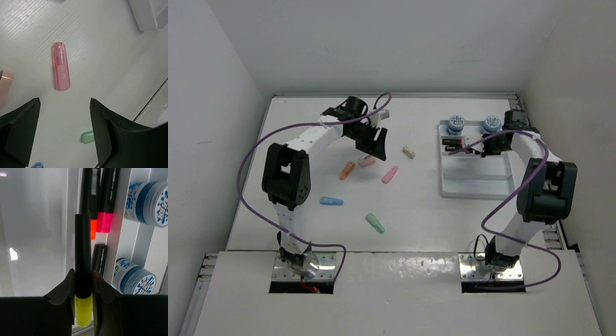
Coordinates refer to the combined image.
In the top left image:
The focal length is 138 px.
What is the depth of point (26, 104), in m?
0.12
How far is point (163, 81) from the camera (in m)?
0.42
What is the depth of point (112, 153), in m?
0.07
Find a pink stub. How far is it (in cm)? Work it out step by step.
Position in the image: (61, 66)
Opposite edges: (57, 42), (62, 90)
Apparent span = √((62 − 57)² + (90 − 42)²) = 48 px
True span ≈ 8.4 cm
Distance from the camera = focal length × true span / apparent span = 138 × 8.4 / 48 = 24.2 cm
